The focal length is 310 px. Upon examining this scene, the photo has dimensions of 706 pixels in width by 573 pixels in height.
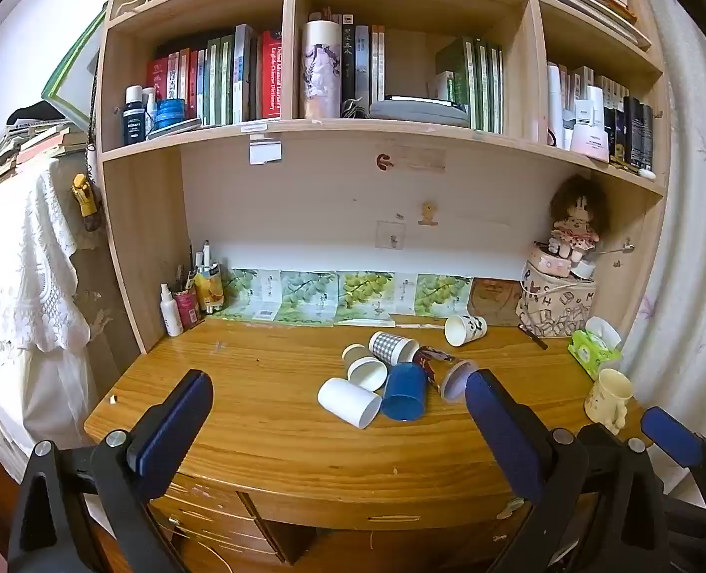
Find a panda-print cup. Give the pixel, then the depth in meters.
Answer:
[464,329], 0.622 meters

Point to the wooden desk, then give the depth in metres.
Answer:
(255, 400), 0.484 metres

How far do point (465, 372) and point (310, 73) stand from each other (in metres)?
0.534

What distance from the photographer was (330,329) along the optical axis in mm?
704

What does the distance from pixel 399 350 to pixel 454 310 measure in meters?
0.313

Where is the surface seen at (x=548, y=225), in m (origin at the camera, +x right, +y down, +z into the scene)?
(0.523, -0.159, 0.685)

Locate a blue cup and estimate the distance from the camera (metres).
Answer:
(403, 391), 0.447 metres

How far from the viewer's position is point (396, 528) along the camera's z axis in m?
0.401

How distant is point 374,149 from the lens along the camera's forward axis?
0.637 m

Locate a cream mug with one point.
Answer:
(608,397)

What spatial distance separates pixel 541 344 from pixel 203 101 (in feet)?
3.013

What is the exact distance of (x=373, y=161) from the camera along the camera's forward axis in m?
0.650

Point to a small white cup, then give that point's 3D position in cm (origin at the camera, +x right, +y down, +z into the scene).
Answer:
(363, 368), at (1.9, 14.0, 50.6)

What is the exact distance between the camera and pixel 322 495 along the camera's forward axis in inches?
13.04

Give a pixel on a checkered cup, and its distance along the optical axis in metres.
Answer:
[391, 348], 0.558 metres

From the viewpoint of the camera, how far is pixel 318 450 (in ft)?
1.317

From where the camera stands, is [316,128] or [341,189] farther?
[341,189]

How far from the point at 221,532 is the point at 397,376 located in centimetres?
57.1

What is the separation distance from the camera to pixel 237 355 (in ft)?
1.951

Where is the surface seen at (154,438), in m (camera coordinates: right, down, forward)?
(-0.055, 0.043, 0.064)

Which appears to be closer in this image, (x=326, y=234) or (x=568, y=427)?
(x=568, y=427)

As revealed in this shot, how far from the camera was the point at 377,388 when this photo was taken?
51.7 centimetres
